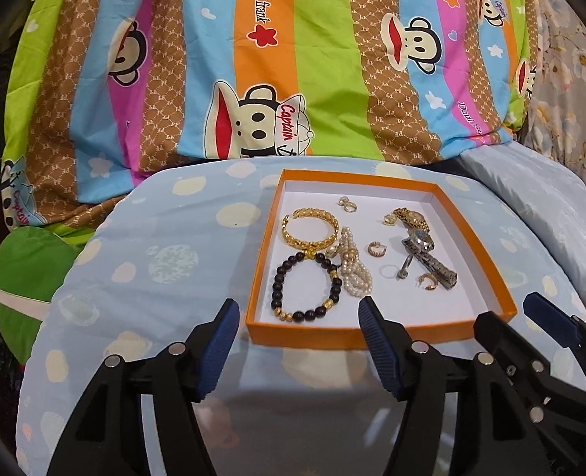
depth of point (203,374) (inches) = 3
depth to the striped monkey-print blanket @ (282,84) (inches) = 16
nearer of the orange-rimmed tray @ (301,330) and the gold watch @ (412,217) = orange-rimmed tray
